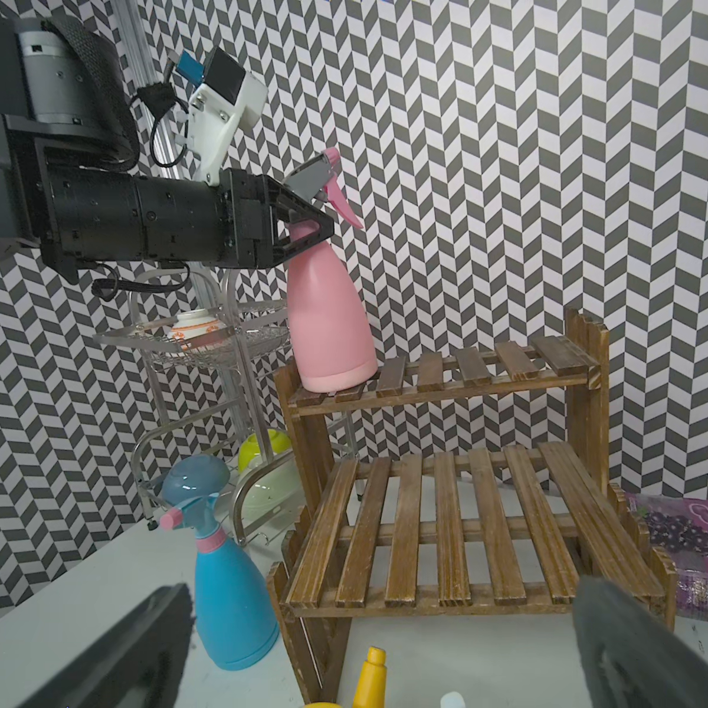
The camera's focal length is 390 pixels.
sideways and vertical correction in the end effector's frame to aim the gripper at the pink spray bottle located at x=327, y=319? 2.8 centimetres to the left, 4.1 centimetres down
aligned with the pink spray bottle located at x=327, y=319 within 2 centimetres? No
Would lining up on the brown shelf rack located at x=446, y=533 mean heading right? Yes
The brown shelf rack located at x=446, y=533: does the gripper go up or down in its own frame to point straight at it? Down
